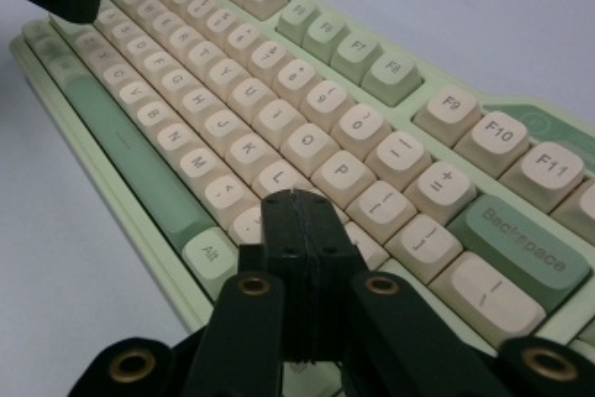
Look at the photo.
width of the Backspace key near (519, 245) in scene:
2 cm
